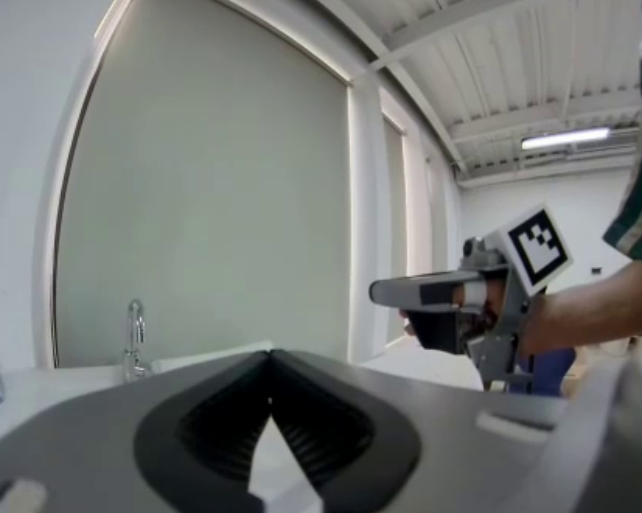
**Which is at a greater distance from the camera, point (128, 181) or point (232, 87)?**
Point (232, 87) is deeper.

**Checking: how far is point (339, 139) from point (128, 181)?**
About 1.31m, straight-line.

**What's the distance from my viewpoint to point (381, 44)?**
Close to 1.35m.

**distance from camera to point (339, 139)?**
Its depth is about 1.49m.

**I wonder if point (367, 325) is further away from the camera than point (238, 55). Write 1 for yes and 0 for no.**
1

